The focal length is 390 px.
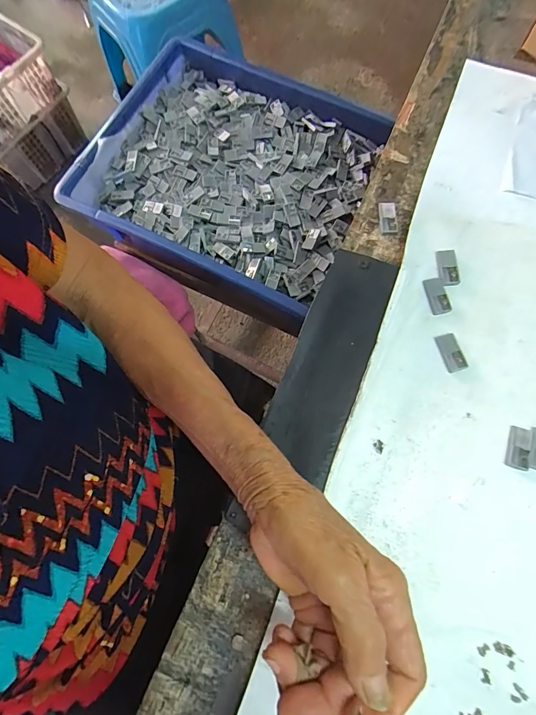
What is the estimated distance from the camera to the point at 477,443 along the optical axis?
10.48 inches

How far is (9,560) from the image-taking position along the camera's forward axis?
0.647ft

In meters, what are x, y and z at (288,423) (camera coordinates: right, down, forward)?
(0.014, 0.045, 0.263)

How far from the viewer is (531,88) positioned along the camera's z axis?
338 mm

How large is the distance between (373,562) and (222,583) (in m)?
0.11

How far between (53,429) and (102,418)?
3.5 cm

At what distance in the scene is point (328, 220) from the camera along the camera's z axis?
1.494 feet

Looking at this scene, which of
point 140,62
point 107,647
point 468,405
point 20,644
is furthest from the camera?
point 140,62

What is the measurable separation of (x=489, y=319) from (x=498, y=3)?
305 mm

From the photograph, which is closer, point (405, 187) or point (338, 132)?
point (405, 187)

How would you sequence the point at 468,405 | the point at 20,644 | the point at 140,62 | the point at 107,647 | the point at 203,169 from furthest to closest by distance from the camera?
the point at 140,62
the point at 203,169
the point at 107,647
the point at 468,405
the point at 20,644

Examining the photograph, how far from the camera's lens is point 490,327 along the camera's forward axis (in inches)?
11.30

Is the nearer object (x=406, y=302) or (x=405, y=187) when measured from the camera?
(x=406, y=302)

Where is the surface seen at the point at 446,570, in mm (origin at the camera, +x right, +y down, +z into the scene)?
(114, 136, 247)

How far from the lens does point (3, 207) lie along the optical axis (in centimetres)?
19.7

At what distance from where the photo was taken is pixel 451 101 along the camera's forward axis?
0.33 metres

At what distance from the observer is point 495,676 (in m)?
0.23

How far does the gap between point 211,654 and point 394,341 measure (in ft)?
0.77

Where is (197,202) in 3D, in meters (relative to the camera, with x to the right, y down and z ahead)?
(-0.085, -0.187, 0.466)

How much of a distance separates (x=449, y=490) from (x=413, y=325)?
11.8 centimetres

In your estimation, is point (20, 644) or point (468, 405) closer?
point (20, 644)

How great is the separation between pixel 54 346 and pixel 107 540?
13.5 centimetres

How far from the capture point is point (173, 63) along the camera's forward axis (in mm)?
553
